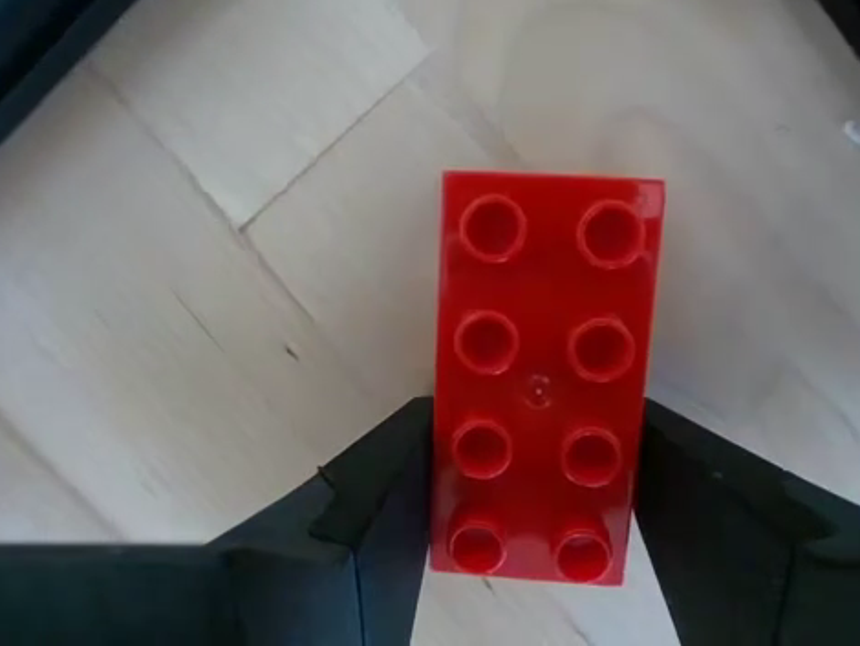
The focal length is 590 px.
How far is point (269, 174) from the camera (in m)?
0.10
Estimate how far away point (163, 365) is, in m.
0.11
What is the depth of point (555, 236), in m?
0.08
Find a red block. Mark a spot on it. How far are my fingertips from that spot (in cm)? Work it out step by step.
Where the fingertips would meet: pixel (524, 427), depth ≈ 11.0 cm
Red block: pixel (549, 236), depth ≈ 8.0 cm
Ahead = object depth - fingertip depth = 8.0 - 11.0 = -3.0 cm
Right of the fingertips ≈ 0.1 cm
Down from the fingertips ≈ -3.1 cm
Total distance = √(ahead² + right² + down²) = √((-3.0)² + 0.1² + (-3.1)²) = 4.3 cm
